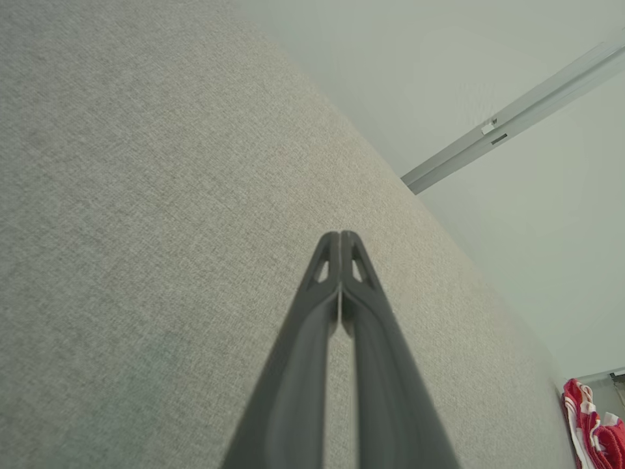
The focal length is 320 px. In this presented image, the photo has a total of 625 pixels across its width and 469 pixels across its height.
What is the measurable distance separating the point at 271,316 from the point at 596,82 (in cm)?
68.1

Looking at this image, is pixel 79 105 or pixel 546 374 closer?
pixel 79 105

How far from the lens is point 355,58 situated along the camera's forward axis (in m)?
0.59

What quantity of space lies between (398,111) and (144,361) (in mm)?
637

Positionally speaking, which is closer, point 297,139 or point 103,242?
point 103,242

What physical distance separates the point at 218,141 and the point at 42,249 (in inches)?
4.56

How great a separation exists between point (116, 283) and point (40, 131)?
0.251 feet

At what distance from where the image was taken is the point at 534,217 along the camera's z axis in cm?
70.2

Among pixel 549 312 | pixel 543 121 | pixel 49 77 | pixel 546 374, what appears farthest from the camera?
pixel 549 312

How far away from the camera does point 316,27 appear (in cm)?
57.2

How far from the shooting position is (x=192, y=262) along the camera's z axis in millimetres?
163

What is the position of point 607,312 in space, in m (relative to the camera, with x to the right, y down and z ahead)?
(0.816, 0.217, 0.811)

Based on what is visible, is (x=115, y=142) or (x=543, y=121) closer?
(x=115, y=142)

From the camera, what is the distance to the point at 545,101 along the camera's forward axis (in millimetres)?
544

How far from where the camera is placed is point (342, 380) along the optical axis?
0.20 meters

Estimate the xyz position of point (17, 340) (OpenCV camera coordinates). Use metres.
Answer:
(-0.101, 0.036, 0.110)

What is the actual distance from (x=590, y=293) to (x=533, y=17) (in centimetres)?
71.5

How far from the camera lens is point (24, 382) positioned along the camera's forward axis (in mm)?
108

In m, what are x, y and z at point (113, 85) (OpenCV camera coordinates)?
(-0.110, -0.083, 0.175)

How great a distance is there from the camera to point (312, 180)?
0.26m

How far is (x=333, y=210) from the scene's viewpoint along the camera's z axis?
0.865 feet

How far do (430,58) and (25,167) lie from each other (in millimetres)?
612

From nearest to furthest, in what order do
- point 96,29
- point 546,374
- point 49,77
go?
1. point 49,77
2. point 96,29
3. point 546,374
